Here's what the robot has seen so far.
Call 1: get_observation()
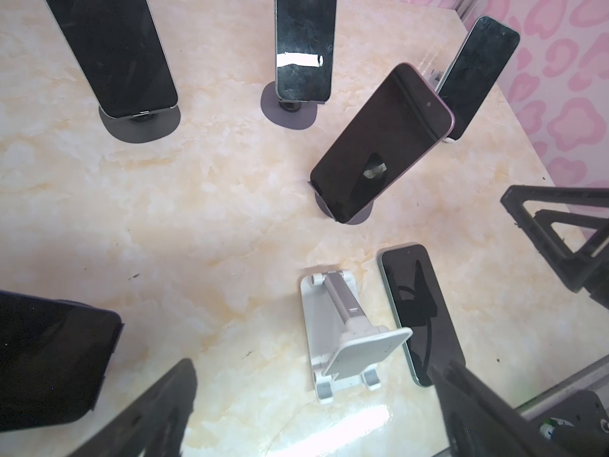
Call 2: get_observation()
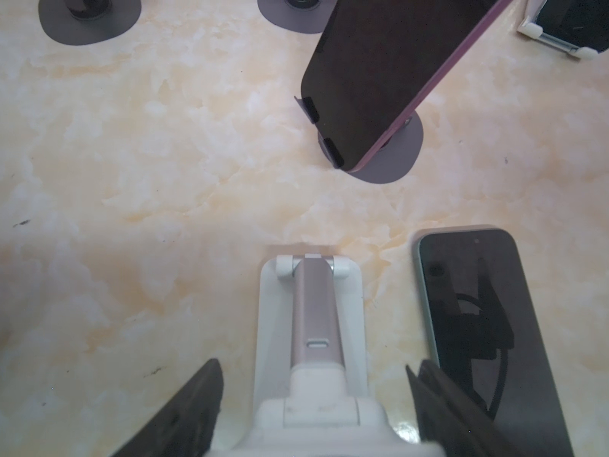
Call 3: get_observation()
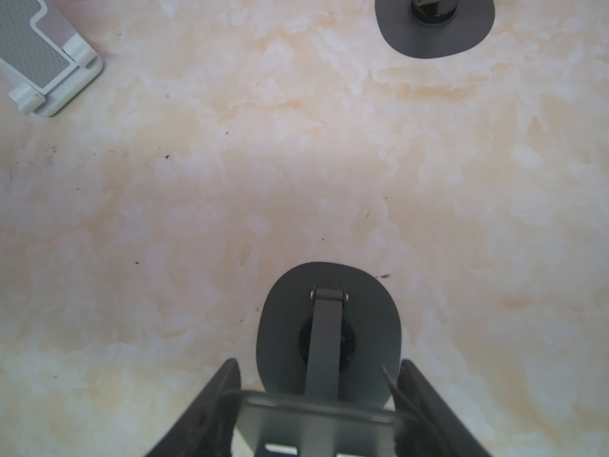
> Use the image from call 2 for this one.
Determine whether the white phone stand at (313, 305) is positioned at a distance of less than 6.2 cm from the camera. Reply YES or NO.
NO
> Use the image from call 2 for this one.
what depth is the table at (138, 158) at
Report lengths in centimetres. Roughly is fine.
20
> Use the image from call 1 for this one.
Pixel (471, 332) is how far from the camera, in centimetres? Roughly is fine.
32
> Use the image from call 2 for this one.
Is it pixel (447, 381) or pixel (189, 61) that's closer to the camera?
pixel (447, 381)
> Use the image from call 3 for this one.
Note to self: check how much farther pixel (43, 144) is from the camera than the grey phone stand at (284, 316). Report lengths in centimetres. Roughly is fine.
6
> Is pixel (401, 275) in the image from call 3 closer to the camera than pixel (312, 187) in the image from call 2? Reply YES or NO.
YES
